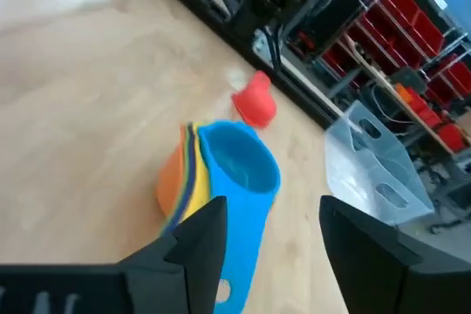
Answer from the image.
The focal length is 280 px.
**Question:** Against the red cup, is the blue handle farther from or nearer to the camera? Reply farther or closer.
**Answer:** closer

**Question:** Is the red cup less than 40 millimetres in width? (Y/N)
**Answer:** N

